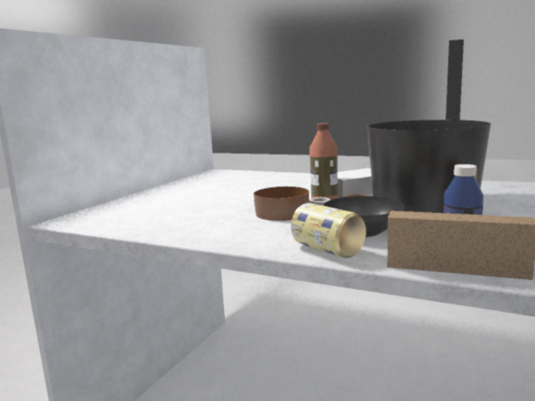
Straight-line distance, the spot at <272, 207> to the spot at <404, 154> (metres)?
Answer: 0.29
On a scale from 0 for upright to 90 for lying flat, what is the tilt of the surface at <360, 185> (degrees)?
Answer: 0
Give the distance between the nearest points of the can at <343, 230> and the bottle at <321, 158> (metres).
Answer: 0.27
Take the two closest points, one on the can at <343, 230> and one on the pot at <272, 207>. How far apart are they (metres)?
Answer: 0.13
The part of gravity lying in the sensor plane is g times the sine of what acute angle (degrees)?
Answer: 76
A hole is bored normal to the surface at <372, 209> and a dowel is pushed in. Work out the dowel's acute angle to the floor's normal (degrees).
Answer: 54
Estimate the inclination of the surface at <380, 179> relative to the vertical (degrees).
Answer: 5
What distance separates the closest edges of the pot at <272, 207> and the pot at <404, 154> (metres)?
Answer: 0.14
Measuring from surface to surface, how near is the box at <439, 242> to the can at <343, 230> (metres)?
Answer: 0.05
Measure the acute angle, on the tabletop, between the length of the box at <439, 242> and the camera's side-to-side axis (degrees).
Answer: 20
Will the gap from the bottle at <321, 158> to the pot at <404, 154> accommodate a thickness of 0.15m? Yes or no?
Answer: no
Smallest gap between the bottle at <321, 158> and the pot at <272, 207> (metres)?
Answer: 0.06
